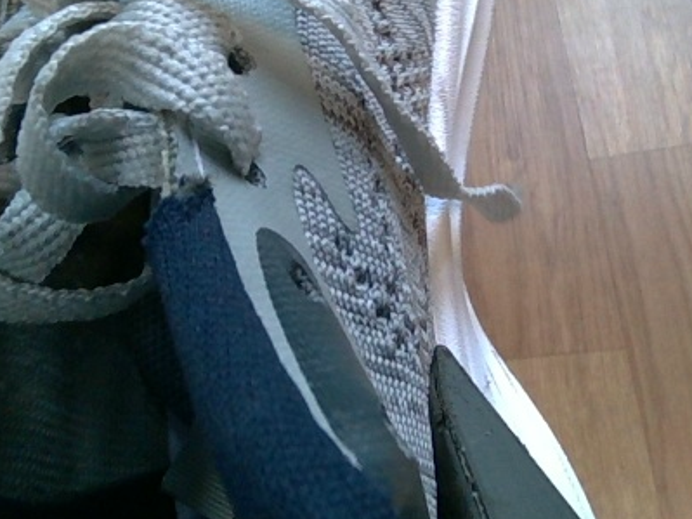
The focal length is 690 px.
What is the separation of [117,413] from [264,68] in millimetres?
55

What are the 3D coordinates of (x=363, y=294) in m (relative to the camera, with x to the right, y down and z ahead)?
(0.002, 0.004, 0.082)

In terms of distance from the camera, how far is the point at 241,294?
6.6 centimetres

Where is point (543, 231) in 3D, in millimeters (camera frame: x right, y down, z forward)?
(146, -21, 508)

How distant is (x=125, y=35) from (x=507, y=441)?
6.0 cm

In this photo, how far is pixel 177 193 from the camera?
0.07 meters

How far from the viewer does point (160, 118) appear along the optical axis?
69 mm

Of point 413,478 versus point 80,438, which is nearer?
point 413,478

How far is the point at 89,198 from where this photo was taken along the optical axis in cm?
7.5

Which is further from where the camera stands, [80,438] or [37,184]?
[80,438]

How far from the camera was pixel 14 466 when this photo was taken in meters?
0.10

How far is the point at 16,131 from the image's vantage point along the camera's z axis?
77 millimetres

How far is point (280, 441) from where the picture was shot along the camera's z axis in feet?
0.21

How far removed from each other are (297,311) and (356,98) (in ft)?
0.11

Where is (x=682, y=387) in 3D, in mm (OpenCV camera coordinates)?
(224, 85, 460)

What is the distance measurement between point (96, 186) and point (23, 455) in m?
0.04

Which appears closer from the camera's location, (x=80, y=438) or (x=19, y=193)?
(x=19, y=193)

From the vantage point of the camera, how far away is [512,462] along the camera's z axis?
0.07m

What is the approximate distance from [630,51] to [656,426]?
0.932 feet

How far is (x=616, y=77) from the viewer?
0.53 metres

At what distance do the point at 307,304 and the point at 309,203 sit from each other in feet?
0.04
